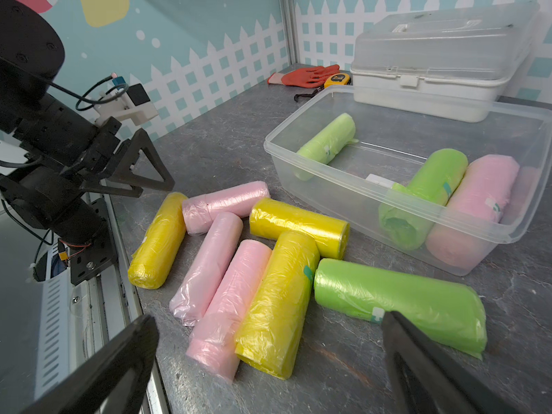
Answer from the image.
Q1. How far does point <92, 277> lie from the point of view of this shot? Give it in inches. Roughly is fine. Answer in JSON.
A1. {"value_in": 14}

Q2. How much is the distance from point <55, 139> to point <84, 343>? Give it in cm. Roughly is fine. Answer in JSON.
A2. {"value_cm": 24}

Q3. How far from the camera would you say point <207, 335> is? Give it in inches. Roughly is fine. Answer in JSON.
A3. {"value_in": 9}

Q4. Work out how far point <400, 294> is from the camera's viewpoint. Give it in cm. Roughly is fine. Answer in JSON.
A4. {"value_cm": 23}

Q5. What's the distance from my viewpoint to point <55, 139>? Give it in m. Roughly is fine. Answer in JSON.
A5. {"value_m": 0.24}

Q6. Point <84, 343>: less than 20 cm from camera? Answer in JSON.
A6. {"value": false}

